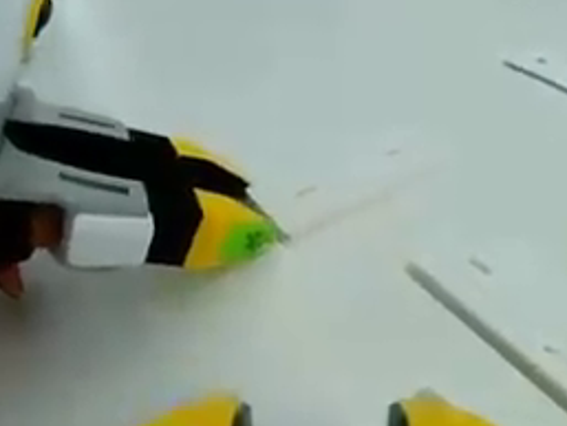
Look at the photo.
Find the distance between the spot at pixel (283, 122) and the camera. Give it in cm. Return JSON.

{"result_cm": 30.5}

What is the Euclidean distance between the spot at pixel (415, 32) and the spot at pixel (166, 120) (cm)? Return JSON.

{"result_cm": 27.0}

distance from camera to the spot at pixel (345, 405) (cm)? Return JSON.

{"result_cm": 15.1}

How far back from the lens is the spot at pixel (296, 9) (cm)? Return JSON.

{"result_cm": 52.6}

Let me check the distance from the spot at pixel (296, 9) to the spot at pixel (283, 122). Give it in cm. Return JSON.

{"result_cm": 28.8}

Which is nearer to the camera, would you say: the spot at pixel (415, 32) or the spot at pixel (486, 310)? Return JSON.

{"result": "spot at pixel (486, 310)"}

